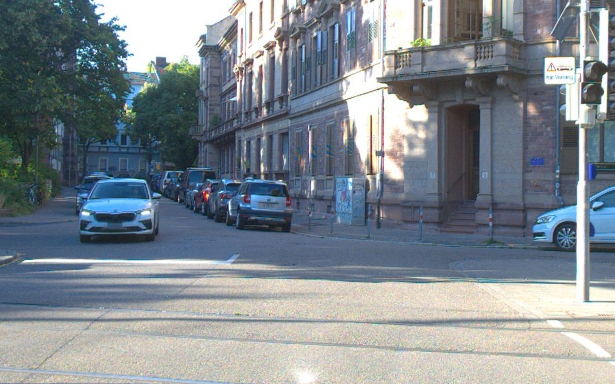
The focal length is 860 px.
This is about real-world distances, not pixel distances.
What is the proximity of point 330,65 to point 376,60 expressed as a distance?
6679mm

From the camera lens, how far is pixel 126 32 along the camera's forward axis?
4510 centimetres

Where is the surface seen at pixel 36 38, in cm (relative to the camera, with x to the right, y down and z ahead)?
(-1268, -687, 4047)

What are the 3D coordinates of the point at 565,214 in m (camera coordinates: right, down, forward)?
(6.31, 0.53, 20.86)

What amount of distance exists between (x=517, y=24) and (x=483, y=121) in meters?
2.95

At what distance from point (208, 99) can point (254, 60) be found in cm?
2546

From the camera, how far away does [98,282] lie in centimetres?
1285

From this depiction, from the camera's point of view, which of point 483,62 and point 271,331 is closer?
point 271,331

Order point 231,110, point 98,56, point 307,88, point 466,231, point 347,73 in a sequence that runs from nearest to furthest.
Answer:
point 466,231
point 347,73
point 307,88
point 98,56
point 231,110

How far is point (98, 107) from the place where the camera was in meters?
46.7

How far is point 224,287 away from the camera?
40.6 feet

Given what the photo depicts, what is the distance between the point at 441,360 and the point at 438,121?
20.6 metres

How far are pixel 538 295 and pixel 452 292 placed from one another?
1.17 m

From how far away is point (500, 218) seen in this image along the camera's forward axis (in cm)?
2568

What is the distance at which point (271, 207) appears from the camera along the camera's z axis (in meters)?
28.1

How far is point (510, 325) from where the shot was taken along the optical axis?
9.20 metres

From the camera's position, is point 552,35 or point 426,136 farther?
point 426,136

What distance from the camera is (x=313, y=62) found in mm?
39048

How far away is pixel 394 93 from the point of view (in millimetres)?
27496

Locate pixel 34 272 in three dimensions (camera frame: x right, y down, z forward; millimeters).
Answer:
(-4509, 1269, 14444)

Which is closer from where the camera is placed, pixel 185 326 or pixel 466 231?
pixel 185 326

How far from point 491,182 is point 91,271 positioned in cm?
1478

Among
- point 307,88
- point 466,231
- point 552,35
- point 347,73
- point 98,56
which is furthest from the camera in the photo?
point 98,56
